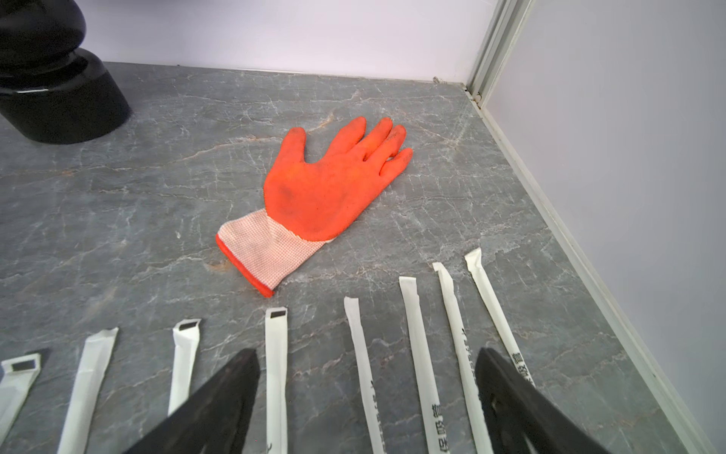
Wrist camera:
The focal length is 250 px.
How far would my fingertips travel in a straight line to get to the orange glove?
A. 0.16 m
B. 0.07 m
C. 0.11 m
A
